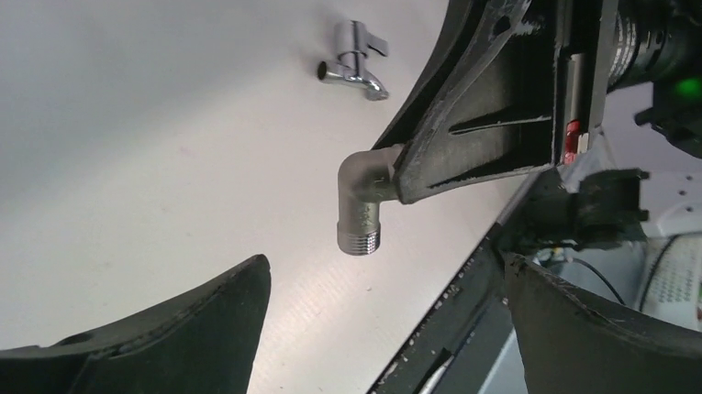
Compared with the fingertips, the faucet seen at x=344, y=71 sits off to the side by four centimetres left.
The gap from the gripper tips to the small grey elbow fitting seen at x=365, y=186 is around three centimetres.
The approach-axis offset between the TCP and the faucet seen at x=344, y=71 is twenty-four centimetres.
